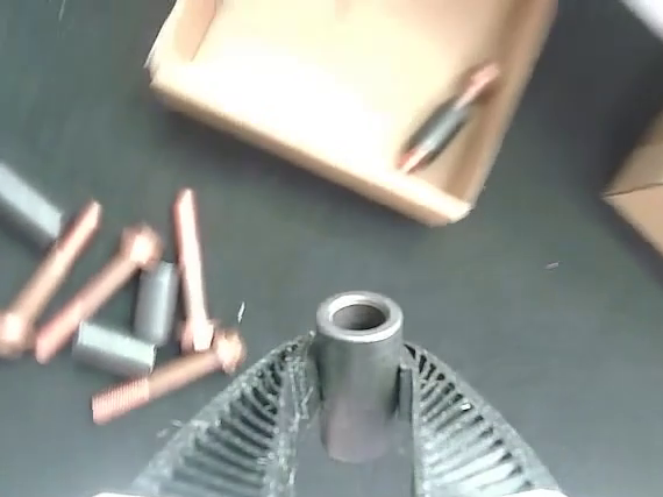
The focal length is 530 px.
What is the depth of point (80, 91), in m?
0.261
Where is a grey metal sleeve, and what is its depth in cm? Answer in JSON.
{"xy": [358, 385], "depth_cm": 11.9}
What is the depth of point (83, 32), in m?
0.261
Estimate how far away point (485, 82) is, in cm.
30.0
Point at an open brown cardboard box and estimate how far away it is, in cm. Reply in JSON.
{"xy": [350, 70], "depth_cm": 29.0}
